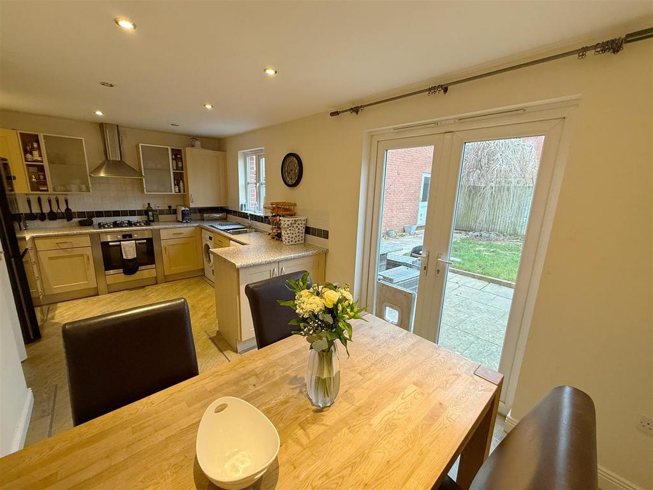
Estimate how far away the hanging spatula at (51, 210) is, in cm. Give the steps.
Edges: (48, 197), (54, 220)
Actual span ≈ 30.9 cm
Span in the image = sqrt((54 - 48)^2 + (220 - 197)^2) = 24 px
Focal length ≈ 260 px
Depth = focal length * actual span / span in the image = 260 * 30.9 / 24 = 334.8 cm
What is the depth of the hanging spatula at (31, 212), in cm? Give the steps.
Edges: (26, 196), (35, 219)
Actual span ≈ 31.1 cm
Span in the image = sqrt((35 - 26)^2 + (219 - 196)^2) = 25 px
Depth = focal length * actual span / span in the image = 260 * 31.1 / 25 = 323.4 cm
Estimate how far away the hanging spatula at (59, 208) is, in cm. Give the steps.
Edges: (57, 195), (61, 218)
Actual span ≈ 30.5 cm
Span in the image = sqrt((61 - 57)^2 + (218 - 195)^2) = 23 px
Depth = focal length * actual span / span in the image = 260 * 30.5 / 23 = 344.8 cm
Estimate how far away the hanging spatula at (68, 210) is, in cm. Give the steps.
Edges: (66, 197), (70, 221)
Actual span ≈ 32.7 cm
Span in the image = sqrt((70 - 66)^2 + (221 - 197)^2) = 24 px
Depth = focal length * actual span / span in the image = 260 * 32.7 / 24 = 354.2 cm
